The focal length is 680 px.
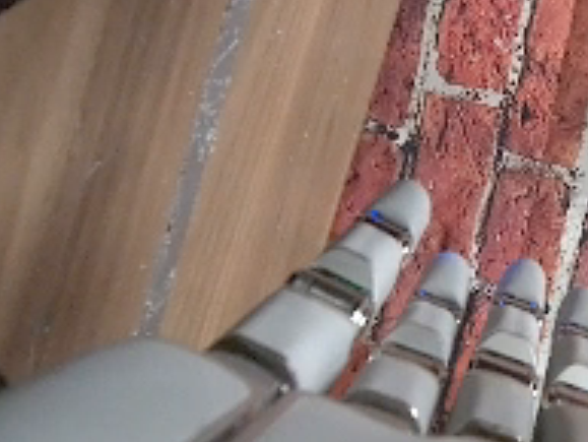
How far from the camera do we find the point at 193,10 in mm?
252

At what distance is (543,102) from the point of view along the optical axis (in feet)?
1.57

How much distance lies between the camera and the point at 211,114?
290 mm

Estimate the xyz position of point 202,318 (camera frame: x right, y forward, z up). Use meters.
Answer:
(-0.037, 0.352, -0.042)

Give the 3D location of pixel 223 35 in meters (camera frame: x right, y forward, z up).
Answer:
(-0.020, 0.278, 0.061)

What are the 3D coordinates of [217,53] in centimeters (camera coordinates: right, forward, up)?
(-2.3, 27.9, 5.5)

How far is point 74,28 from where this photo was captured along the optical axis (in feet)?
0.67

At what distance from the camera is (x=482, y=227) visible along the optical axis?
0.49 m

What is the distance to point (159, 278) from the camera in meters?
0.29

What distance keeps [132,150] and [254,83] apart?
0.273ft

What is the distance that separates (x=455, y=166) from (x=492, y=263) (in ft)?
0.24

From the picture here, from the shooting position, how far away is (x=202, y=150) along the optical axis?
0.29 meters

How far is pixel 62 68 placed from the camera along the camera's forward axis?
206 mm

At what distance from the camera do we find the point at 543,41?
0.48m
